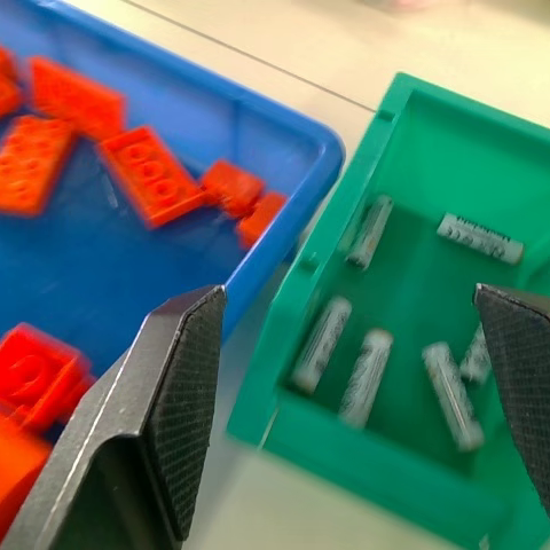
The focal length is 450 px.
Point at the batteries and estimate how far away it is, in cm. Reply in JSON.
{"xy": [478, 238], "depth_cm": 25.8}
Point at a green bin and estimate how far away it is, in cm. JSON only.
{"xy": [430, 138], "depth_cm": 23.4}
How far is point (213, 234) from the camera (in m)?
0.247
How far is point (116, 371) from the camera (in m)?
0.067
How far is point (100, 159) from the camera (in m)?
0.263
